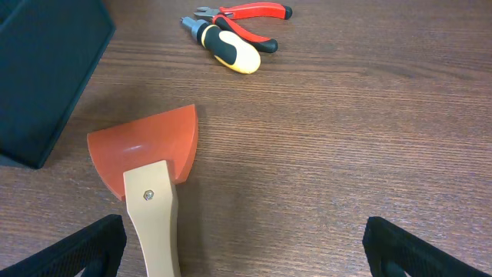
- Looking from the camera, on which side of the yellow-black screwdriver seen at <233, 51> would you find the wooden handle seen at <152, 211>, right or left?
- left
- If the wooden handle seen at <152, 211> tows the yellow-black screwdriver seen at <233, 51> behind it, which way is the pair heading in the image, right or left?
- left
